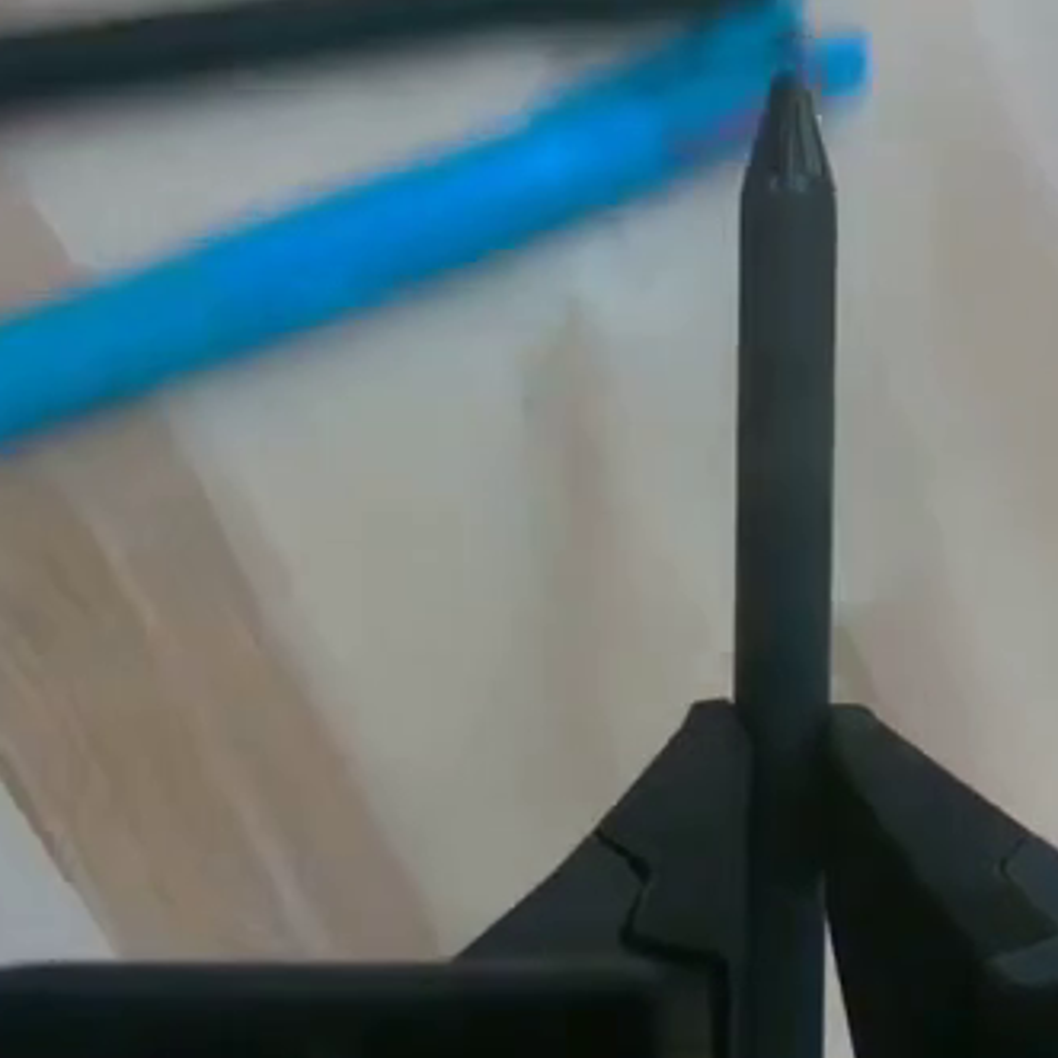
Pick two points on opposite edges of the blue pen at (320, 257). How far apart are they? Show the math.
True size ≈ 1.6 cm
Edge pixels: (297, 201), (345, 316)
Size in the image = √((345 - 297)² + (316 - 201)²) = 125 px
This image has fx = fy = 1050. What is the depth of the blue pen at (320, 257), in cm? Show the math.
Distance = focal length × true size / size in the image = 1050 × 1.6 / 125 = 13.4 cm
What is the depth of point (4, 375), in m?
0.120
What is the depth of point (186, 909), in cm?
13.8
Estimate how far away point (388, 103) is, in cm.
14.1
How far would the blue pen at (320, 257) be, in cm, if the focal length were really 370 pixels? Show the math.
Distance = focal length × true size / size in the image = 370 × 1.6 / 125 = 4.7 cm
